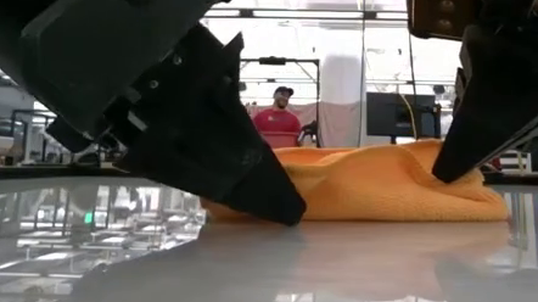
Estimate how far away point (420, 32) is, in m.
0.28
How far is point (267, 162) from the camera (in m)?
0.15
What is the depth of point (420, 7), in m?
0.26
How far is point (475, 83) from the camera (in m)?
0.21
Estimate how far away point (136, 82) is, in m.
0.11
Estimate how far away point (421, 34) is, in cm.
27.6
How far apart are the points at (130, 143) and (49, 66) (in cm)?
4.5
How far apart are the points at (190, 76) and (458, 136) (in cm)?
14.8
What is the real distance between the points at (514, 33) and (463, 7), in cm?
5.2
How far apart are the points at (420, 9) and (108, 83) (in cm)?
22.5
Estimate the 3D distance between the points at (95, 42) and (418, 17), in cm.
23.1
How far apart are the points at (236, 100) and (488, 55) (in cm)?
14.1
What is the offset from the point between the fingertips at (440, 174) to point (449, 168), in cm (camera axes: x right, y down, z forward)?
0.3, -0.4, -0.5
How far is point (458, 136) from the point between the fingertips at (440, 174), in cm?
2.2
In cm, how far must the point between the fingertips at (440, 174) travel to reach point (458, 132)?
2.5
